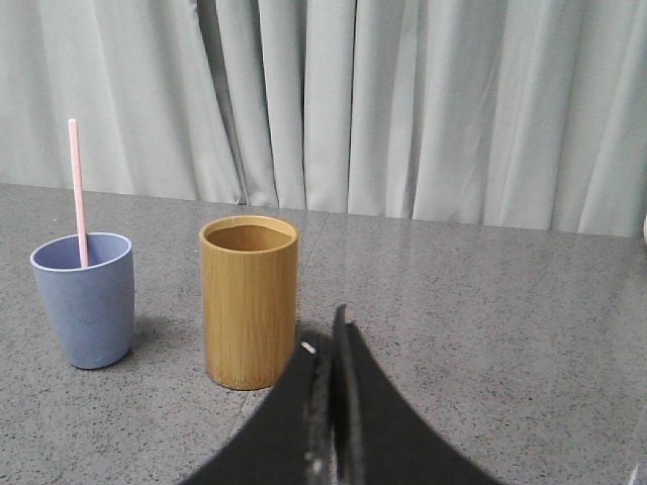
Judging from the image, the bamboo cylinder at (241, 325) is about 15.1 centimetres long.
The estimated width of the bamboo cylinder at (241, 325) is 7.8 centimetres.
